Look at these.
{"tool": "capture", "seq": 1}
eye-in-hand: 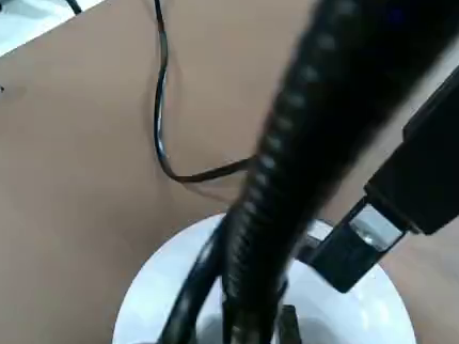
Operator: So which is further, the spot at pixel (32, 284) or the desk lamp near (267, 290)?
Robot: the spot at pixel (32, 284)
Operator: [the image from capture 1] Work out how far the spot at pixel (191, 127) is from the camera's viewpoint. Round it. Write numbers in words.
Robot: eleven inches
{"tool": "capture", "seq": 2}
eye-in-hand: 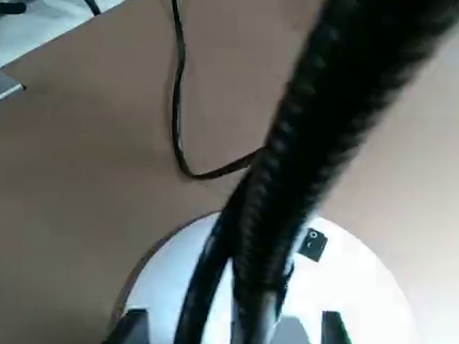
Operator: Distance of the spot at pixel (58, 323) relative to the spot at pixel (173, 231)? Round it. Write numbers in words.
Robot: three inches
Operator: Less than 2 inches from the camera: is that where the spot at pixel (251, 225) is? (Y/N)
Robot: N
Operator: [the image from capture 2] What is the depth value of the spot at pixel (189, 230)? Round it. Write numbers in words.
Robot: nine inches
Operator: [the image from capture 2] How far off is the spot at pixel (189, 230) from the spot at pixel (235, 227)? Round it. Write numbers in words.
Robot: six inches
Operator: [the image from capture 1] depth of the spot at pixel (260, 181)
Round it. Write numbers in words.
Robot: three inches
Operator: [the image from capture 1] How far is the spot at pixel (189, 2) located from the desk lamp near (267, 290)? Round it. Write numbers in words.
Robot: fourteen inches
